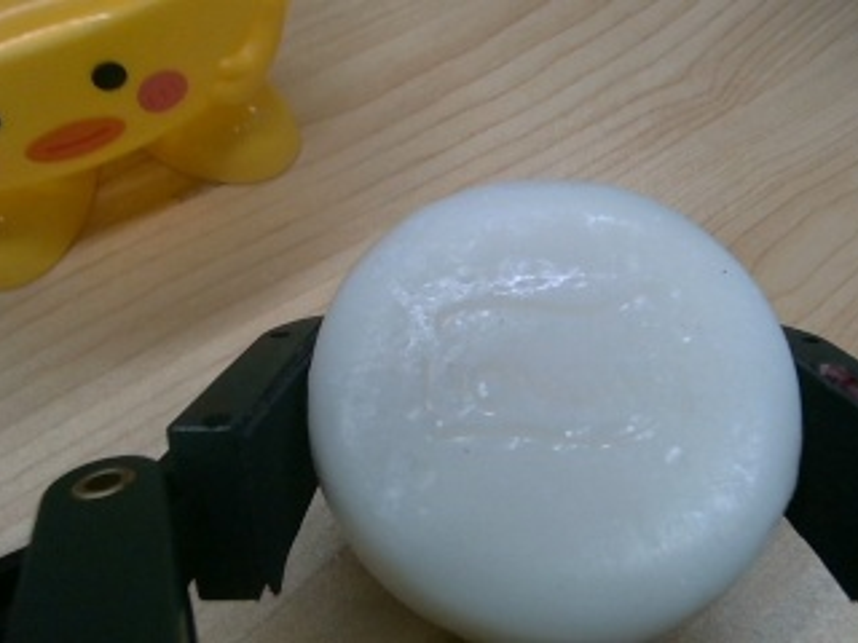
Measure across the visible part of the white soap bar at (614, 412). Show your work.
Actual span ≈ 6.1 cm
Endpoints: (312, 412), (797, 412)
Span in pixels = 797 - 312 = 485 px
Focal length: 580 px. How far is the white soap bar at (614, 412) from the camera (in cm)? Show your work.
Distance = focal length × actual span / span in pixels = 580 × 6.1 / 485 = 7.3 cm
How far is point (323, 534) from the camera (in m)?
0.112
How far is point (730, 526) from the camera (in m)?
0.065
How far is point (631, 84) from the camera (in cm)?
17.4
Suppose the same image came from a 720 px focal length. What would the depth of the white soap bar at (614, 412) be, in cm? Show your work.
Distance = focal length × actual span / span in pixels = 720 × 6.1 / 485 = 9.1 cm
